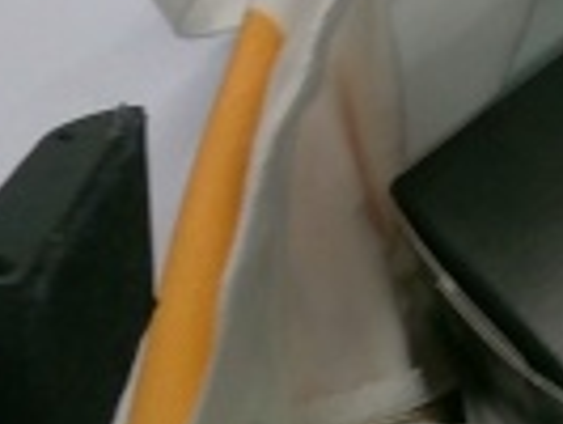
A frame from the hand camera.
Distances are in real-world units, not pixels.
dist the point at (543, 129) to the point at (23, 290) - 10.4 cm.
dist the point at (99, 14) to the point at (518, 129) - 16.6 cm.
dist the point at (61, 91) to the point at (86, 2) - 3.5 cm.
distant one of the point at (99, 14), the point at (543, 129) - The point at (99, 14).
